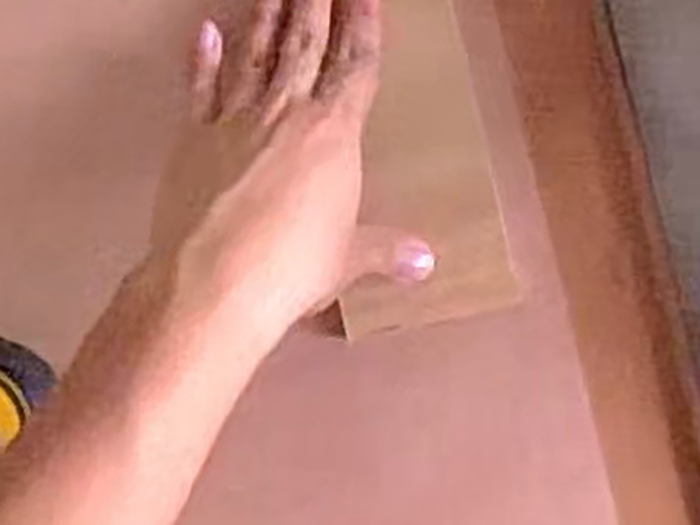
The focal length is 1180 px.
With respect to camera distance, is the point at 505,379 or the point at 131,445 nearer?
the point at 131,445

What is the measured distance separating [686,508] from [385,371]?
0.454 feet

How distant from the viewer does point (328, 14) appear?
0.488 m

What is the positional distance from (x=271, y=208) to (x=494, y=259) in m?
0.130

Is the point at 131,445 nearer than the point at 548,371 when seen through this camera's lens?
Yes

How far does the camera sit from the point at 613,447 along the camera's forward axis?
0.507 metres

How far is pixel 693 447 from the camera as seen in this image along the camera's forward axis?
50.0cm

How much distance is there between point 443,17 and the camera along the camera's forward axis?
500mm

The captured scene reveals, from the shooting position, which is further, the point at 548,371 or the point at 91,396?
the point at 548,371

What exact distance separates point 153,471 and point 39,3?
0.867 feet

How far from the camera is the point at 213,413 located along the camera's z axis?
381 millimetres

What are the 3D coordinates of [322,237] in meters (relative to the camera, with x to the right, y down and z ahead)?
(-0.010, -0.009, 0.420)

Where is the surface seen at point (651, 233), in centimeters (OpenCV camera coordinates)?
(12.8, -1.3, 50.0)

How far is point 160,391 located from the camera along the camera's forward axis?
370 millimetres

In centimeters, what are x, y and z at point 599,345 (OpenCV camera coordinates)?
(10.5, 3.5, 50.3)

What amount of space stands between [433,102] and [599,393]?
0.142 m

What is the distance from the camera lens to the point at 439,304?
506mm

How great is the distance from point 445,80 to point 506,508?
7.28 inches

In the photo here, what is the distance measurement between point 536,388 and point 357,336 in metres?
0.080

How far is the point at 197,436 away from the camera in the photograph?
0.377 meters

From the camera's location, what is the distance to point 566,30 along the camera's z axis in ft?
1.640
